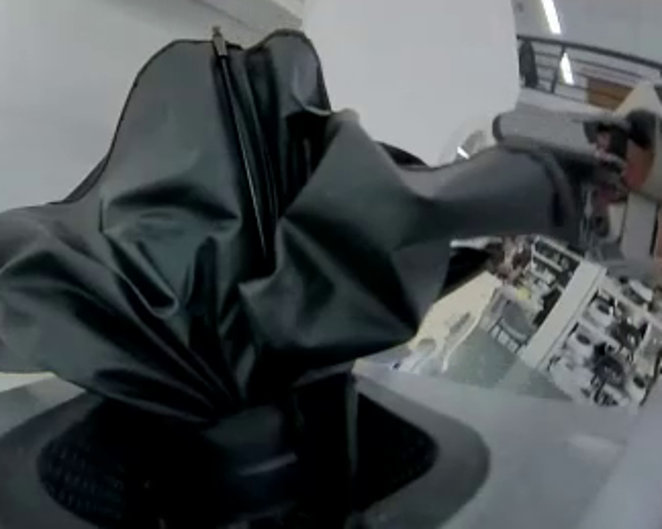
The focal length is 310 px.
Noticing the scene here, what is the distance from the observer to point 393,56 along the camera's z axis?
1070 mm

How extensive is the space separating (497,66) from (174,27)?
6.055ft

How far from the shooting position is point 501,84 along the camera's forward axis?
174.0cm

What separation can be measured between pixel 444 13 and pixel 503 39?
70.1cm

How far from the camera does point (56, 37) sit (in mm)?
385

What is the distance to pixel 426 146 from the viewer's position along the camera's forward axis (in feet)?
4.963

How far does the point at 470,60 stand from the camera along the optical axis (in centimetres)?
141.2

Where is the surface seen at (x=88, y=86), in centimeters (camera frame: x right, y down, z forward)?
(-55.2, -41.6, 49.6)

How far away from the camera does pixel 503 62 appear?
164.5cm

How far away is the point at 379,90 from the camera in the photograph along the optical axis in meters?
1.114

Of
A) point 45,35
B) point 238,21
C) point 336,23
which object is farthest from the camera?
point 336,23

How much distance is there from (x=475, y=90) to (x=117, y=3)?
5.767 ft

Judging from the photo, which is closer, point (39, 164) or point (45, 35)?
point (45, 35)

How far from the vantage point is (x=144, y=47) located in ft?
1.751

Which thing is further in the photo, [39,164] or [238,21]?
[238,21]

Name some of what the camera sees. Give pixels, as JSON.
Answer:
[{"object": "crumpled canopy", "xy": [215, 291]}]

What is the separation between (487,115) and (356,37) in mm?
1238

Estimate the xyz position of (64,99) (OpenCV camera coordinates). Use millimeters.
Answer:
(-605, -381, 472)
